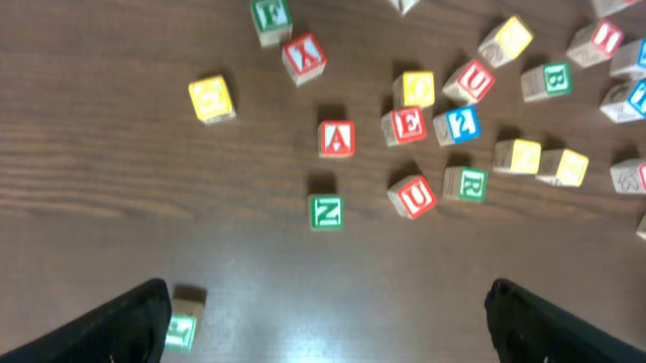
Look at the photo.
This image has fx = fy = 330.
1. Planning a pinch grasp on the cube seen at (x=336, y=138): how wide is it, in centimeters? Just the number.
3.3
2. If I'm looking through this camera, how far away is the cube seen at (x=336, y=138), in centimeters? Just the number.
29.2
